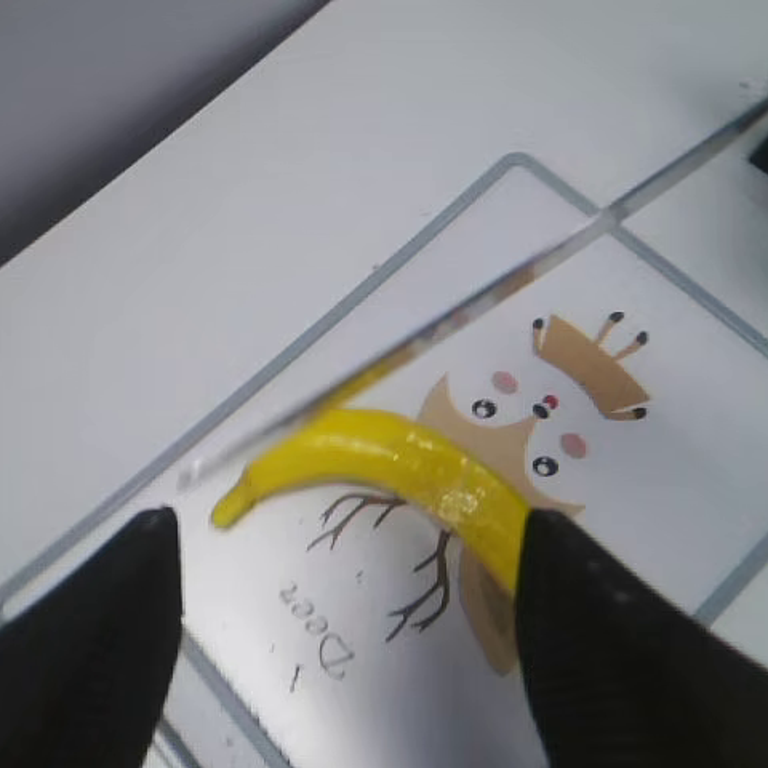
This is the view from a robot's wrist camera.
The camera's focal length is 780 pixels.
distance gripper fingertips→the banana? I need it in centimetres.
22.0

